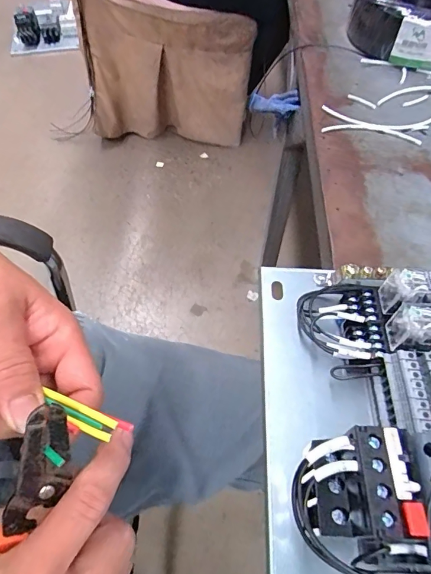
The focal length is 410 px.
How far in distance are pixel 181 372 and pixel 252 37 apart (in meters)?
1.031

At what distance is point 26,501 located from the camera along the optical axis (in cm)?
20.7

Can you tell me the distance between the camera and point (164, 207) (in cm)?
126.8

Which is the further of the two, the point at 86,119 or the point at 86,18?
the point at 86,119

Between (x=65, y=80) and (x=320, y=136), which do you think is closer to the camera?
(x=320, y=136)

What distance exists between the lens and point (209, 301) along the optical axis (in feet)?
3.590

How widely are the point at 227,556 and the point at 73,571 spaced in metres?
0.697

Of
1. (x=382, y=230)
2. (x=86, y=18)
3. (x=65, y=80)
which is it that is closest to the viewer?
(x=382, y=230)

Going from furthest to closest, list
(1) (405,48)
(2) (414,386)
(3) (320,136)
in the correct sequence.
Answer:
(1) (405,48), (3) (320,136), (2) (414,386)

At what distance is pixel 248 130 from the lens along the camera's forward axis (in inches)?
55.54

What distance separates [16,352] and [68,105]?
1.533 metres

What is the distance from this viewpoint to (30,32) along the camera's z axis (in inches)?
65.18

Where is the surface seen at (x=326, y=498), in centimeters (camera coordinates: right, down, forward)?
(5.5, 10.5, 21.0)

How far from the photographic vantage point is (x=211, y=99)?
122.7cm

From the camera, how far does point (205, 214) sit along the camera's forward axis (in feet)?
4.197

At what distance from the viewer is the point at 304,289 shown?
0.363m

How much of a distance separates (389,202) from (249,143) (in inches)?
43.73

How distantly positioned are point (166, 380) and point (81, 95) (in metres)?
1.406

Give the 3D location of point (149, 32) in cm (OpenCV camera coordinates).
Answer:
(-18.8, -72.5, 111.0)

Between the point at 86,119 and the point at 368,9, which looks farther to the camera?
the point at 86,119

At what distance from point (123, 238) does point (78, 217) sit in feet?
0.563

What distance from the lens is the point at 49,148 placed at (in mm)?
1374

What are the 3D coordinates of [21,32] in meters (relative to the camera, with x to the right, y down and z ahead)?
(-0.835, -1.098, 1.653)
